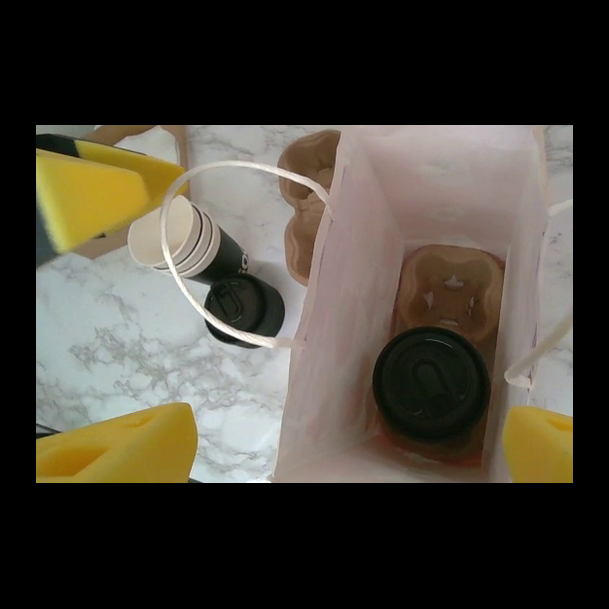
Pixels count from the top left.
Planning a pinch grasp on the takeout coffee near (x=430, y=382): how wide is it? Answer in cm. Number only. 8.8
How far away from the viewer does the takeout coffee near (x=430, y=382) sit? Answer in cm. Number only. 28.5
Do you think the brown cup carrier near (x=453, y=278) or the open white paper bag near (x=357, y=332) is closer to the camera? open white paper bag
